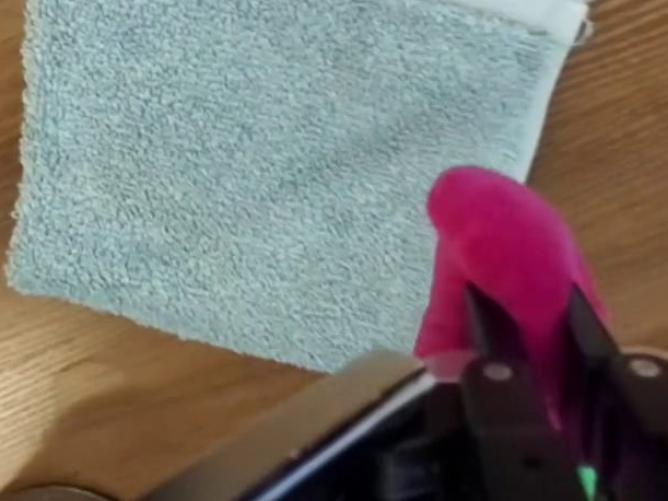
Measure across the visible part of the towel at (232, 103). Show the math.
Actual size ≈ 18.1 cm
Endpoints: (23, 60), (529, 165)
Apparent size = sqrt((529 - 23)^2 + (165 - 60)^2) = 517 px
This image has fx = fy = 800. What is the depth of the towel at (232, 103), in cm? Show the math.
Distance from the camera = focal length * actual size / apparent size = 800 * 18.1 / 517 = 28.0 cm
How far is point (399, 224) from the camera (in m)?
0.288
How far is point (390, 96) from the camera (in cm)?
27.2
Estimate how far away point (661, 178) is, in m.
0.298
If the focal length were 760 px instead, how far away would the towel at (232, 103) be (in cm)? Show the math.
Distance from the camera = focal length * actual size / apparent size = 760 * 18.1 / 517 = 26.6 cm
